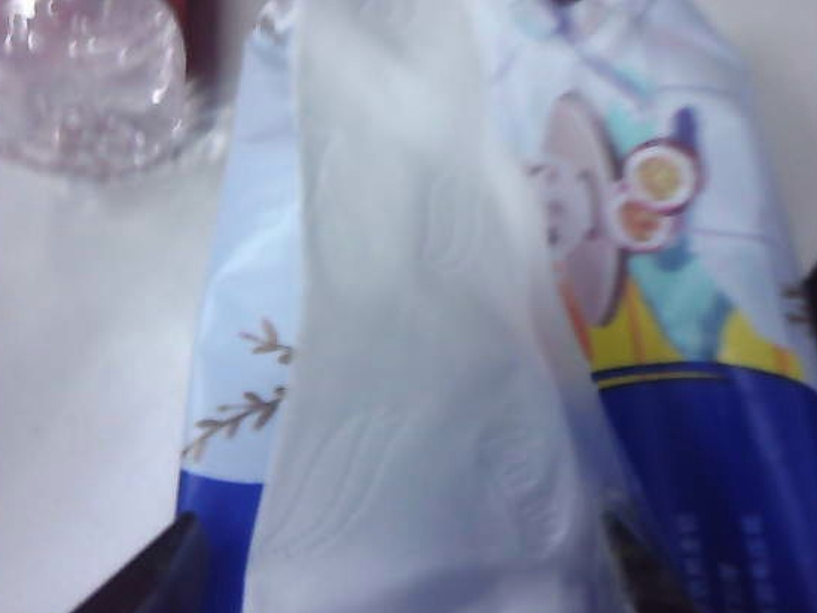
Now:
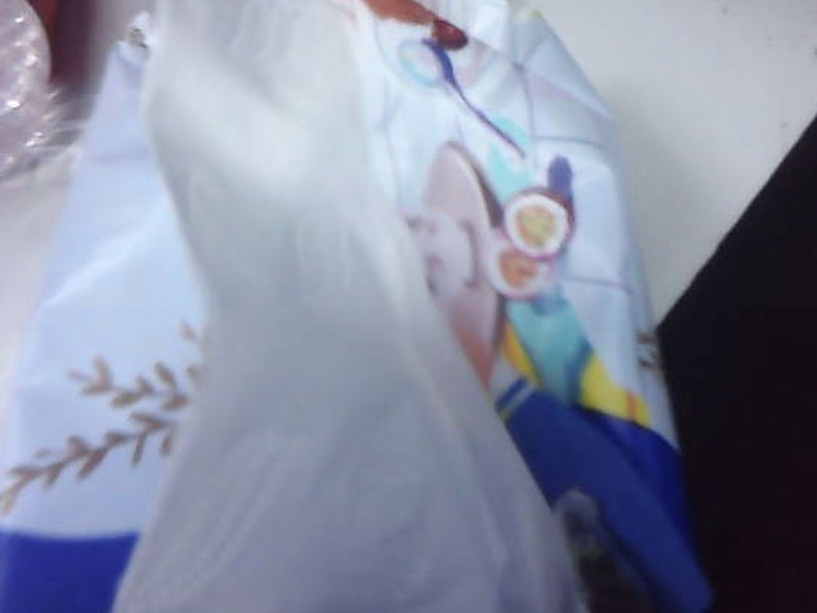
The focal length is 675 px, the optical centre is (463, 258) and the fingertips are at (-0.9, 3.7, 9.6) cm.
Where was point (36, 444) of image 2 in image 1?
[217, 399]
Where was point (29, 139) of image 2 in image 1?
[172, 128]
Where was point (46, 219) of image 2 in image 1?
[193, 201]
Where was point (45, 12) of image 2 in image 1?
[178, 11]
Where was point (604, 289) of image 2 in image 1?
[741, 241]
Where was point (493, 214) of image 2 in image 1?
[613, 167]
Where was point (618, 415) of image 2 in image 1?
[766, 370]
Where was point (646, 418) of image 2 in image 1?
[798, 372]
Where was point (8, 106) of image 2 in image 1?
[153, 98]
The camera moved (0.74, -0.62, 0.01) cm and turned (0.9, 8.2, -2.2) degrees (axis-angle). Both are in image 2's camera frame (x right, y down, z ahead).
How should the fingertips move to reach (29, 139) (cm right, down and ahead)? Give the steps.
Same point in image 1: (172, 128)
Lens distortion: small
With the camera's turn undone = (172, 128) rotated by (-0.9, -8.2, 2.2) degrees = (56, 116)
Shift in x = 56 - 29 = 27 px
Pixels from centre = 56 - 463 = -407 px
Depth = (focal length * move right - pixels from centre * move ahead) / shift = (675 * 0.74 - (-407) * 0.01) / 27 = (499.5 - (-4.07)) / 27 = 503.57 / 27 = 18.7 cm
Right of the camera = (x - centre x) * depth / focal length = (29 - 463) * 18.7 / 675 = -12.0 cm
Down from the camera = (y - centre y) * depth / focal length = (139 - 258) * 18.7 / 675 = -3.3 cm
From the fingertips = (right, down, depth) - fingertips = (-12.0, -3.3, 18.7) - (-0.9, 3.7, 9.6) = (-11.1, -7.0, 9.1) cm
Between the fingers? no
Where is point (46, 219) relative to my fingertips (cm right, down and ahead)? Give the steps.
Same point in image 1: (193, 201)
Lens distortion: small, but the point shifts too little to triangulate reliably
Depth ~ 19.9 cm
Right of the camera = (x - centre x) * depth / focal length = (46 - 463) * 19.9 / 675 = -12.3 cm
Down from the camera = (y - centre y) * depth / focal length = (219 - 258) * 19.9 / 675 = -1.1 cm
From the fingertips = (right, down, depth) - fingertips = (-12.3, -1.1, 19.9) - (-0.9, 3.7, 9.6) = (-11.4, -4.8, 10.3) cm
Between the fingers? no
